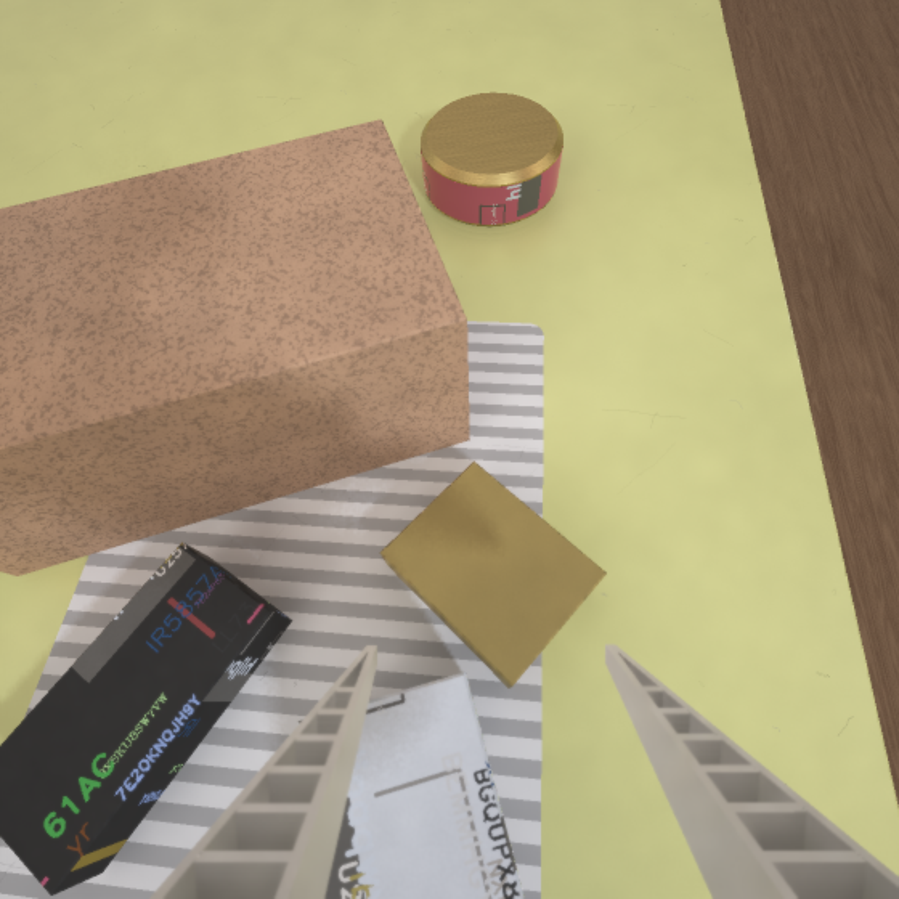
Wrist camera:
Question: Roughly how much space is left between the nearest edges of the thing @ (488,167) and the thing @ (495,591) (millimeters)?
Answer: 165 millimetres

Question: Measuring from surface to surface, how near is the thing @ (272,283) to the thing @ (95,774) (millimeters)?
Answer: 19 millimetres

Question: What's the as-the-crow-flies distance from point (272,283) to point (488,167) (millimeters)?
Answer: 167 millimetres

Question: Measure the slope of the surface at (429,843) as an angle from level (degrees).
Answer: 0 degrees

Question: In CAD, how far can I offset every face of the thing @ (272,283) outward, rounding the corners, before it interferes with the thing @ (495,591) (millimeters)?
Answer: 21 millimetres

